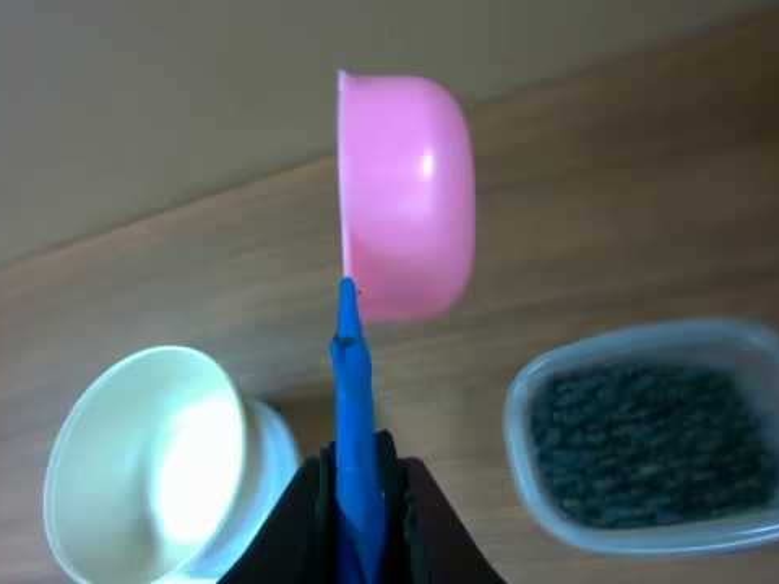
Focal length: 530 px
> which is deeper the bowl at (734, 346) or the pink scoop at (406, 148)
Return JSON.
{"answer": "bowl"}
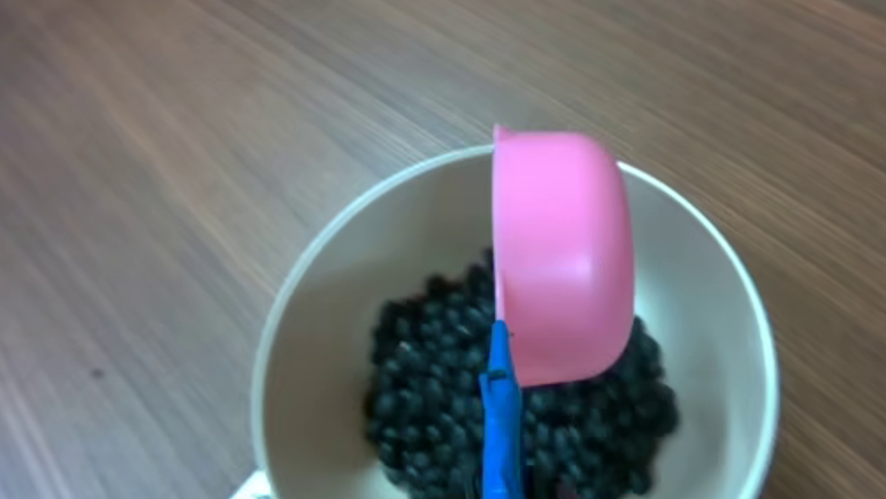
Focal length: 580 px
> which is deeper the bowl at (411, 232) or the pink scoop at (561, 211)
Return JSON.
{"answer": "bowl"}
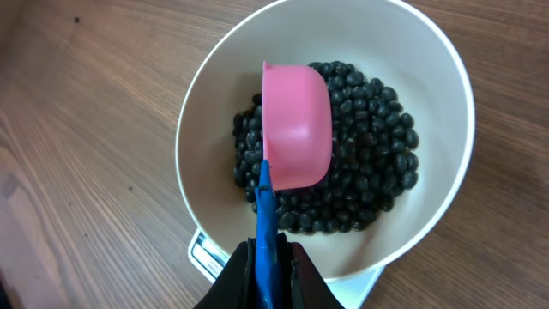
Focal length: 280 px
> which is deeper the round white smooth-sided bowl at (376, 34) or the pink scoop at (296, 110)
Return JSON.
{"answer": "round white smooth-sided bowl"}
